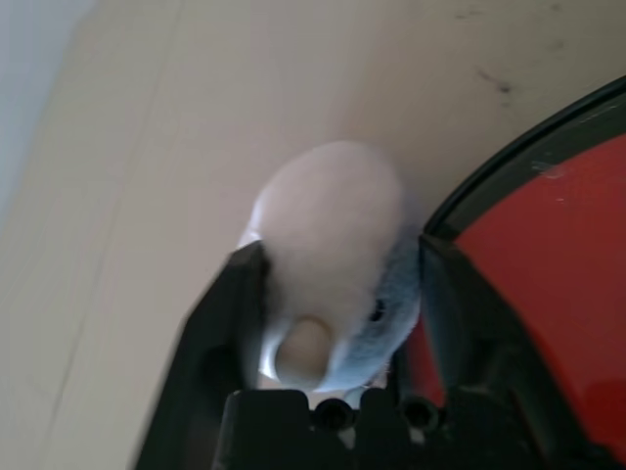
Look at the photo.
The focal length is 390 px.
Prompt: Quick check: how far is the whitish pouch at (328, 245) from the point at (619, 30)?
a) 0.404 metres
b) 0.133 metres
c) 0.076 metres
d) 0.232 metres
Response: b

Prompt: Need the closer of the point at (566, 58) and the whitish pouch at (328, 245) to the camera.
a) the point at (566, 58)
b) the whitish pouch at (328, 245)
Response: b

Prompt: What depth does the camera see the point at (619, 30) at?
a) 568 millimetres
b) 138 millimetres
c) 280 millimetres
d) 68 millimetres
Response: b

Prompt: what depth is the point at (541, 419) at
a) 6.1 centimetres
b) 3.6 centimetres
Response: a

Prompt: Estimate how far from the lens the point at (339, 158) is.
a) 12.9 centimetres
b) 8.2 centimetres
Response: a

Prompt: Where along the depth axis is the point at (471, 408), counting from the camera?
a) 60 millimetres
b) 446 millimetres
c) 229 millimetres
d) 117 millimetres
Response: a

